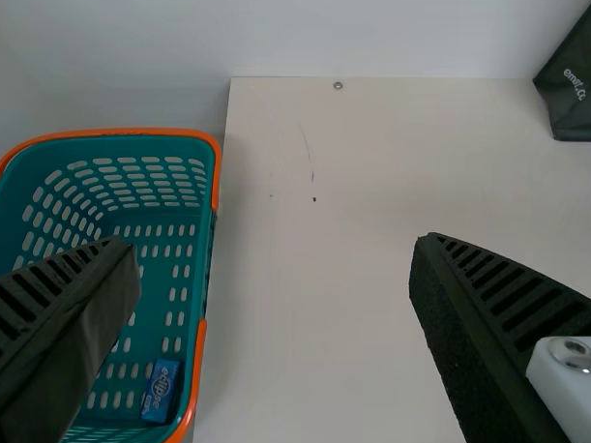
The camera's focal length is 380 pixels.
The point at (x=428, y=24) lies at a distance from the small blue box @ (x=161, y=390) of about 620 millimetres.
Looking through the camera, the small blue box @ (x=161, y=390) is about 509 millimetres away.
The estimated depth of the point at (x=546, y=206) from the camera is 490 millimetres.
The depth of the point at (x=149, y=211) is 643 millimetres.
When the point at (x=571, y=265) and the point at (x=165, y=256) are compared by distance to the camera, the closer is the point at (x=571, y=265).
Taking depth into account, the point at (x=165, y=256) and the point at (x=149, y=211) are 87 millimetres apart.
